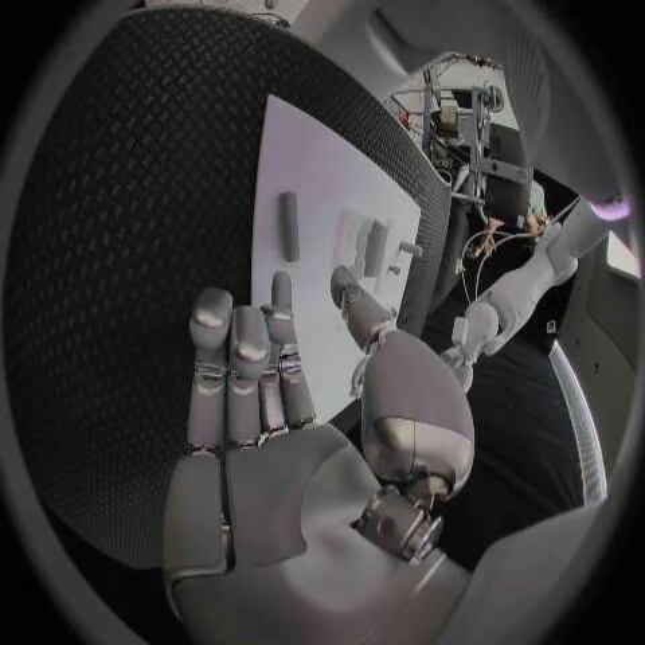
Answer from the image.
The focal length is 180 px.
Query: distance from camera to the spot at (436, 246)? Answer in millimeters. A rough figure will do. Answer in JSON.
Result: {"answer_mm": 532}
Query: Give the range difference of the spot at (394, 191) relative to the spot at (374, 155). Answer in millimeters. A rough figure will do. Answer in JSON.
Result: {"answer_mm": 53}
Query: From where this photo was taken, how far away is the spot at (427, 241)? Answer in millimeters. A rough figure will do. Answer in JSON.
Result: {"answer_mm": 453}
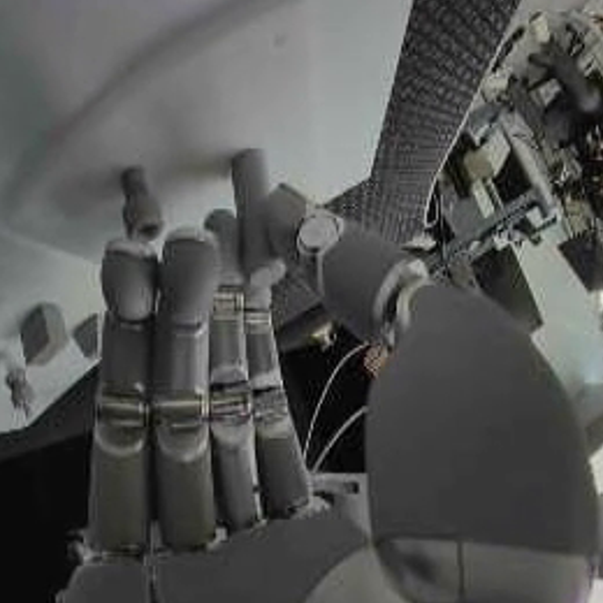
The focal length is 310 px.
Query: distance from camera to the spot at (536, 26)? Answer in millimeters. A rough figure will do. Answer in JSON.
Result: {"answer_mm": 1289}
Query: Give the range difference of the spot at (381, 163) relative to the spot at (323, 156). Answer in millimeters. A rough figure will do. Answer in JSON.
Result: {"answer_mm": 60}
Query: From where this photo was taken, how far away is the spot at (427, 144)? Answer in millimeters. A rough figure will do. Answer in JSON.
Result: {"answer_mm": 243}
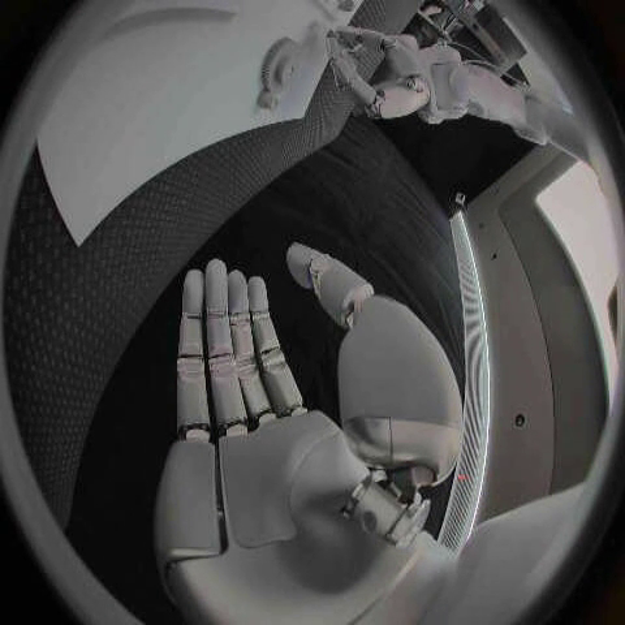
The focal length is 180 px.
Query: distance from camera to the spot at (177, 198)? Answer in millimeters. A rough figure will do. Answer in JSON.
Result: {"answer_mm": 153}
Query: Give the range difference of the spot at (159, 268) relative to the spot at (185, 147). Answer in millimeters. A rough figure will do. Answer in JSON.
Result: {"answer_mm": 68}
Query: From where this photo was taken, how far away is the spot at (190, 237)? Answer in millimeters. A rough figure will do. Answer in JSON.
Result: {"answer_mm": 223}
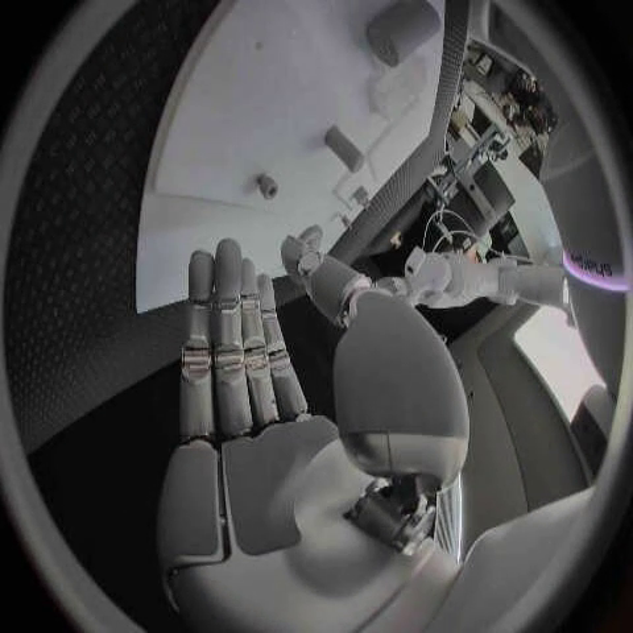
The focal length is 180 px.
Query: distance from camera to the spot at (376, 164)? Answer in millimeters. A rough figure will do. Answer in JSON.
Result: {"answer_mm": 237}
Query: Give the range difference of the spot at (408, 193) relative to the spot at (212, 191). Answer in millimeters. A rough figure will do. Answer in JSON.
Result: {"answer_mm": 437}
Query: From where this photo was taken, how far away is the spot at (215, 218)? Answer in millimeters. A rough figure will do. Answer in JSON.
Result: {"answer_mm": 128}
